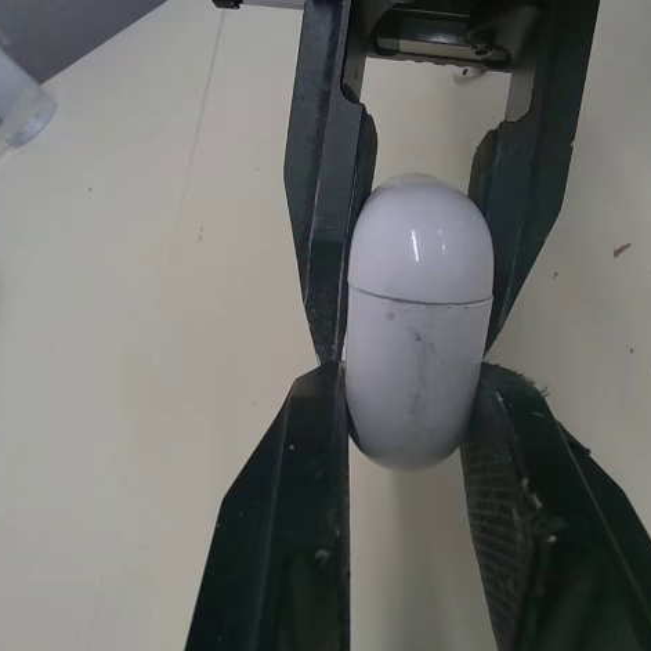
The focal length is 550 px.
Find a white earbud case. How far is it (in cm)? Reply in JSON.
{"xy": [418, 333], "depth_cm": 7.5}
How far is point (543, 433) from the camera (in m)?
0.07
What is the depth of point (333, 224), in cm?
9.5
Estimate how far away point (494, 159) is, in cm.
9.6
